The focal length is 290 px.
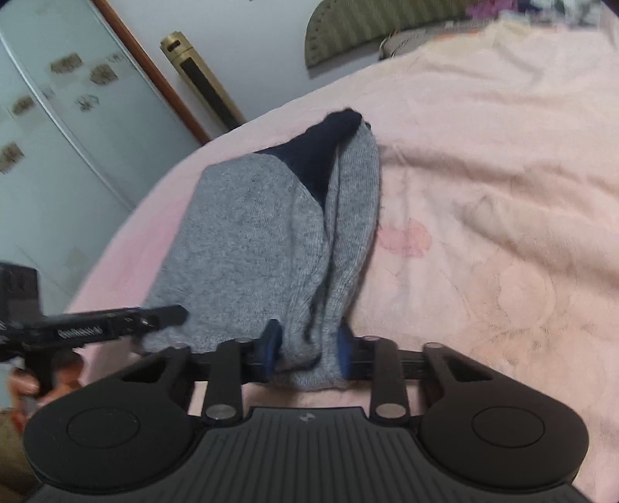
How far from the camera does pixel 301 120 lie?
0.46 m

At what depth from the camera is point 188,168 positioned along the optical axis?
0.70m

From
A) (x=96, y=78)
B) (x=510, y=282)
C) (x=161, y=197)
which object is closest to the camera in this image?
(x=510, y=282)

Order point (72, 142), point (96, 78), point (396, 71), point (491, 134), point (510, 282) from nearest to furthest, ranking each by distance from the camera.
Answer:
point (510, 282)
point (491, 134)
point (396, 71)
point (72, 142)
point (96, 78)

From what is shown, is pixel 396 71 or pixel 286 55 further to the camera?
pixel 286 55

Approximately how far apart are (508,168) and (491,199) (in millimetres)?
27

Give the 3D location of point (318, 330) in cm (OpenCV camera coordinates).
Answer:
(0.6, 3.7, 15.2)

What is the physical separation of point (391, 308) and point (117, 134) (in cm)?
139.8

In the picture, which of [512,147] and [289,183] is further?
[289,183]

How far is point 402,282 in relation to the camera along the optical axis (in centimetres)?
16.0

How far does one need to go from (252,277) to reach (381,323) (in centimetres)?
9.8

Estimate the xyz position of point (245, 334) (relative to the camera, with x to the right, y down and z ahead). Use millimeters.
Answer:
(-37, 43, 162)

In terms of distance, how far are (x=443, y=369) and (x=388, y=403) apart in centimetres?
2.3

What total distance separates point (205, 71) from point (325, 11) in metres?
0.65

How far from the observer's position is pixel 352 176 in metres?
0.21

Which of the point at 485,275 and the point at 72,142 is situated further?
the point at 72,142

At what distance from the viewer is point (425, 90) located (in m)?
0.31

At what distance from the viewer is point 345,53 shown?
3.791ft

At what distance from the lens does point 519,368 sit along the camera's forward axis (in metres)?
0.09

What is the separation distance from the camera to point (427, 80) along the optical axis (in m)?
0.34

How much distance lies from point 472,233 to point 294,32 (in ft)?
4.77

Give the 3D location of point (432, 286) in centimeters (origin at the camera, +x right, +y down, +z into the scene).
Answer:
(6.7, 1.4, 14.6)

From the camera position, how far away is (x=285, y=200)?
8.82 inches
